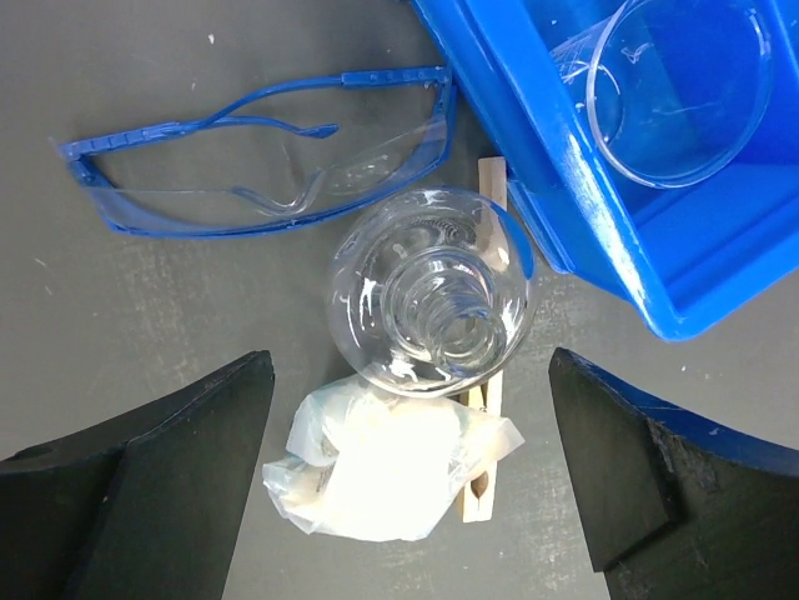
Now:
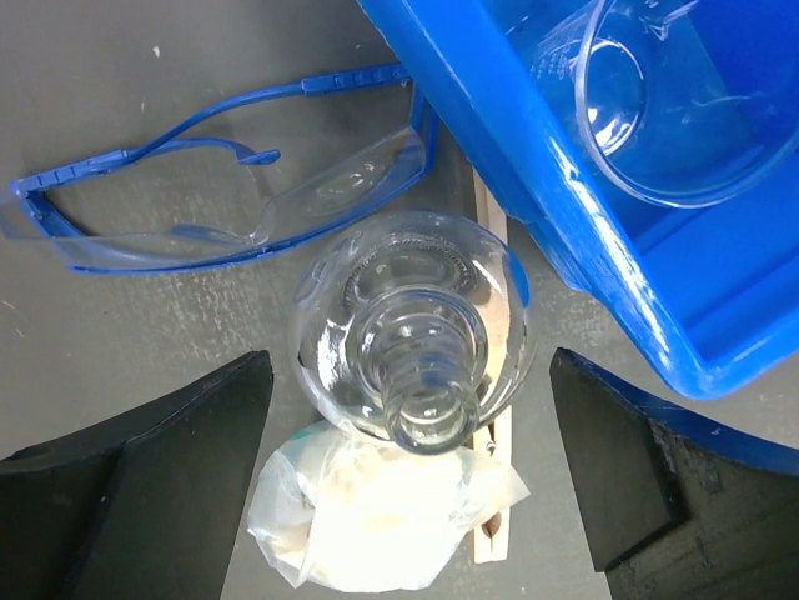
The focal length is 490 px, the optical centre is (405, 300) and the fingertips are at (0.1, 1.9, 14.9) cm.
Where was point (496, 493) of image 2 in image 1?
[492, 443]
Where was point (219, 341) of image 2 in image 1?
[241, 307]
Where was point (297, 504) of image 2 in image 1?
[319, 451]
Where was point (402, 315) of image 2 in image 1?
[429, 272]
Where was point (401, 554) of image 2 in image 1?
[404, 503]
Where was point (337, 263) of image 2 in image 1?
[370, 231]
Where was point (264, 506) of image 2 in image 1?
[297, 444]
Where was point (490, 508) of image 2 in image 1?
[485, 459]
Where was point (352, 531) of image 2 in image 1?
[365, 477]
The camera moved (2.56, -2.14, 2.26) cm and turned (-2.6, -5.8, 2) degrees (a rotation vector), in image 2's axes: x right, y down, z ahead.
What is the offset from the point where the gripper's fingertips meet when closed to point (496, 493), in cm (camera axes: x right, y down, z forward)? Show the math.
Same point in image 1: (492, 443)
Lens distortion: small
Corrected for the turn = (492, 443) rotated by (2.6, 5.8, -2) degrees = (548, 418)
Parallax in y = 418 - 493 = -75 px
Pixels from centre = 418 - 300 = 118 px
Depth = (focal length * move down - pixels from centre * move ahead) / parallax = (490 * (-2.14) - 118 * 2.26) / (-75) = (-1048.6 - 266.68) / (-75) = -1315.28 / (-75) = 17.5 cm
Right of the camera = (x - centre x) * depth / focal length = (496 - 405) * 17.5 / 490 = 3.2 cm
Down from the camera = (y - centre y) * depth / focal length = (493 - 300) * 17.5 / 490 = 6.9 cm
Offset = (right, down, depth) - fingertips = (3.2, 6.9, 17.5) - (0.1, 1.9, 14.9) = (3.1, 5.0, 2.6) cm
Would the fingertips close on that exact spot? no
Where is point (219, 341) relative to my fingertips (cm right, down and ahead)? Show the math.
Same point in image 1: (241, 307)
Lens distortion: small
Corrected for the turn = (241, 307) rotated by (2.6, 5.8, -2) degrees = (294, 290)
Parallax in x = 294 - 219 = 75 px
Pixels from centre = 294 - 405 = -111 px
Depth = (focal length * move right - pixels from centre * move ahead) / parallax = (490 * 2.56 - (-111) * 2.26) / 75 = (1254.4 - (-250.86)) / 75 = 1505.26 / 75 = 20.1 cm
Right of the camera = (x - centre x) * depth / focal length = (219 - 405) * 20.1 / 490 = -7.6 cm
Down from the camera = (y - centre y) * depth / focal length = (341 - 300) * 20.1 / 490 = 1.7 cm
Offset = (right, down, depth) - fingertips = (-7.6, 1.7, 20.1) - (0.1, 1.9, 14.9) = (-7.7, -0.2, 5.2) cm
Would the fingertips close on that exact spot? no
